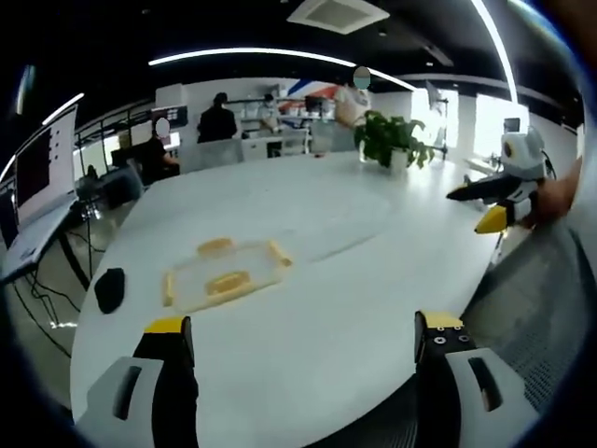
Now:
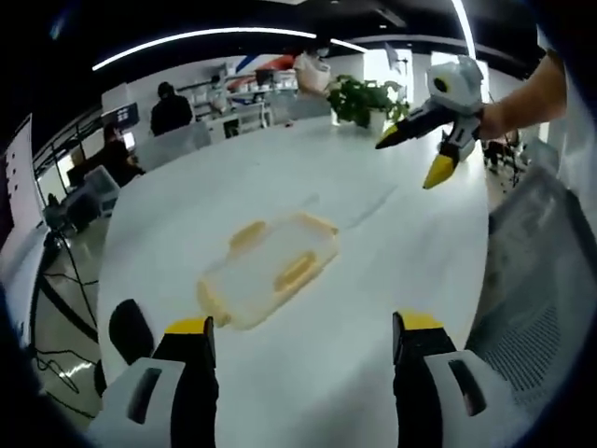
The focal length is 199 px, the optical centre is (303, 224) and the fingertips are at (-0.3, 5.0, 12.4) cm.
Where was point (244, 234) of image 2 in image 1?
[208, 245]
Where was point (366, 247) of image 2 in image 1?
[307, 283]
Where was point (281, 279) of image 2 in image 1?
[211, 285]
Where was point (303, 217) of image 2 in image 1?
[268, 244]
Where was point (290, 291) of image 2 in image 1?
[219, 298]
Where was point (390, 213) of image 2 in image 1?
[355, 256]
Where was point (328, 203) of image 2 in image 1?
[301, 237]
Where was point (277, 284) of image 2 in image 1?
[208, 288]
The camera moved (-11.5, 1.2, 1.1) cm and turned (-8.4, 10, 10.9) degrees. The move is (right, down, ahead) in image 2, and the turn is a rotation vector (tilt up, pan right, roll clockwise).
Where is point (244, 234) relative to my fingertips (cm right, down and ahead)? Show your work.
In image 1: (208, 245)
Lens distortion: too large to triangulate
Depth by eye ~ 25.8 cm
Right of the camera ~ -7.8 cm
Down from the camera ~ 1.4 cm
Offset = (right, down, depth) - fingertips = (-7.8, 1.4, 25.8) - (-0.3, 5.0, 12.4) = (-7.5, -3.6, 13.4) cm
If I closed now, would that point be between the fingertips? no
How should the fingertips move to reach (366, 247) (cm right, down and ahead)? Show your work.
In image 1: (307, 283)
Lens distortion: small
Corrected for the turn = (307, 283) rotated by (8.4, -10, -10.9) degrees = (281, 254)
Disparity in x = 281 - 366 = -85 px
Pixels from centre = 281 - 303 = -22 px
Depth = (focal length * move right - pixels from centre * move ahead) / disparity = (199 * (-11.5) - (-22) * 1.1) / (-85) = (-2288.5 - (-24.2)) / (-85) = -2264.3 / (-85) = 26.6 cm
Right of the camera ~ 8.8 cm
Down from the camera ~ 3.3 cm
Offset = (right, down, depth) - fingertips = (8.8, 3.3, 26.6) - (-0.3, 5.0, 12.4) = (9.1, -1.7, 14.2) cm
If I closed now, would that point be between the fingertips? no
